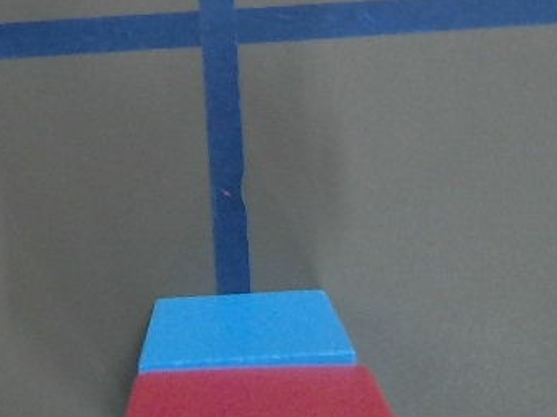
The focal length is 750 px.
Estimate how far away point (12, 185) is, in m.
0.218
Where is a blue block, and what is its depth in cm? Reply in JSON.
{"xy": [259, 328], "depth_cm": 18.8}
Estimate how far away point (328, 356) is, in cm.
16.9
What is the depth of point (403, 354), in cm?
21.9
